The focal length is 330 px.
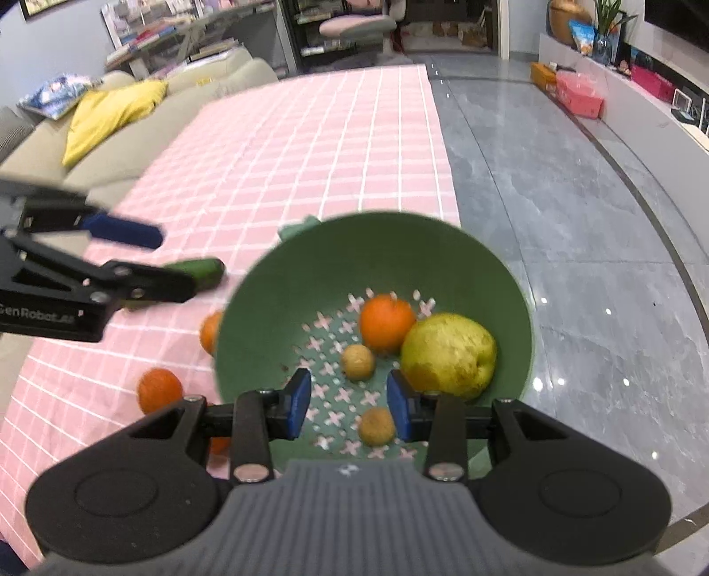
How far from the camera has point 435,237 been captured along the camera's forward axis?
240 millimetres

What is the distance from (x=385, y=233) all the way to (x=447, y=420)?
196mm

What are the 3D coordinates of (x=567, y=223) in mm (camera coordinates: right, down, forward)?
(679, -230, 849)

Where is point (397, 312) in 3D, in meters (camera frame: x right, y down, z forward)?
(0.037, 0.011, 0.248)

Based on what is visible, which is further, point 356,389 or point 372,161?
point 372,161

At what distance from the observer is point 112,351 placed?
0.322m

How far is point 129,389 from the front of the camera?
0.940ft

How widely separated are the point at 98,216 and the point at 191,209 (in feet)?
1.065

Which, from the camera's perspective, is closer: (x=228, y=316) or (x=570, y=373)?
(x=228, y=316)

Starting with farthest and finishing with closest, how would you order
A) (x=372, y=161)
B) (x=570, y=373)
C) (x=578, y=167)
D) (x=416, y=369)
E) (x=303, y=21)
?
(x=303, y=21), (x=578, y=167), (x=570, y=373), (x=372, y=161), (x=416, y=369)

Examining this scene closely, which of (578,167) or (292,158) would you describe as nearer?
(292,158)

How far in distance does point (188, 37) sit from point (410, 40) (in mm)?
2320

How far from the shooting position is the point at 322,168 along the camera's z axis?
0.449m

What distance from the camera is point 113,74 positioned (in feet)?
3.513

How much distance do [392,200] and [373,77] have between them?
1.721 ft

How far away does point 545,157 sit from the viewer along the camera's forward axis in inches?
41.93

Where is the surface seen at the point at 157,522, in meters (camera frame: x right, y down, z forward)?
(-0.031, 0.037, 0.038)

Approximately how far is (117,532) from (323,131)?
1.932 ft

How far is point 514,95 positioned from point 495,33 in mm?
1205

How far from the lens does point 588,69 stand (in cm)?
118.5

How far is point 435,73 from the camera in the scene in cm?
176.2

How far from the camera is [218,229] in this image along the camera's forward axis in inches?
16.07

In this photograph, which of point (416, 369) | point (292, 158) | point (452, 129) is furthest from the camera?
point (452, 129)
